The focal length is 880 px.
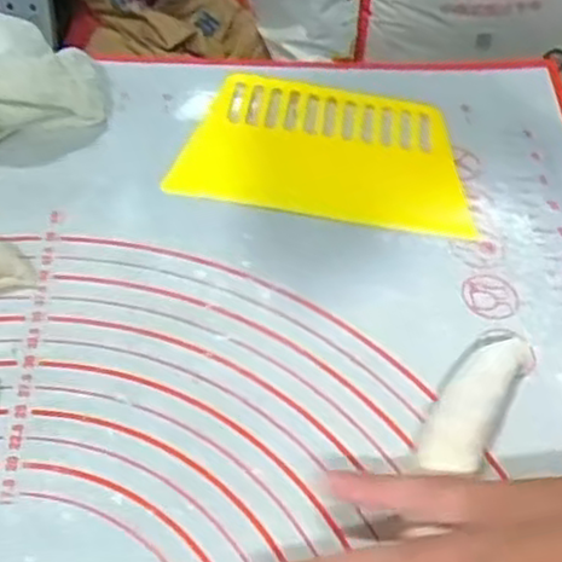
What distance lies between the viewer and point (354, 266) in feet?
1.431

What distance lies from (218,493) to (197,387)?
0.169 feet

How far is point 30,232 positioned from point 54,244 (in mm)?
16

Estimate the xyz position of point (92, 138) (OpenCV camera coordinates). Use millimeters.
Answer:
(-106, -81, 489)

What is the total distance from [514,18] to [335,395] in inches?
47.45

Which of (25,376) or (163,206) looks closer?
(25,376)

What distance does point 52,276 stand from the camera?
419 mm

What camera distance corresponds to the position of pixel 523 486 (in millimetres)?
327

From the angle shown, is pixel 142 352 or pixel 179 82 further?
pixel 179 82

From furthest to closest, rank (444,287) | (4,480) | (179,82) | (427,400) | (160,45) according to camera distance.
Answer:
(160,45), (179,82), (444,287), (427,400), (4,480)

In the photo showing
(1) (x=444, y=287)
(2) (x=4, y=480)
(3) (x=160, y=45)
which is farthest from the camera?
(3) (x=160, y=45)

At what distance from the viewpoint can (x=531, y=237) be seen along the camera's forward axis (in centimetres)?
46.8

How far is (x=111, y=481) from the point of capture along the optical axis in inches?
13.85

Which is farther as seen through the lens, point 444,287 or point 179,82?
point 179,82

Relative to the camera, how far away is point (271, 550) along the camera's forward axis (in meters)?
0.338

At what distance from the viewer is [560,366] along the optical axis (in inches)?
16.13

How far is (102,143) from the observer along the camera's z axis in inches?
19.31

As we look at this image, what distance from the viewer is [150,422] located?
0.371 metres

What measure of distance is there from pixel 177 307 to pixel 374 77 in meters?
0.217

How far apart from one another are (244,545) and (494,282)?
0.188m

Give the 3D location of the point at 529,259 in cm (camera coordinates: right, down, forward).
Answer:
(12.7, -1.1, 45.5)

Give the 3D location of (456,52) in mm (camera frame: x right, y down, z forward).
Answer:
(286, -374, 1454)

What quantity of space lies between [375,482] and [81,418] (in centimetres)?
12.7
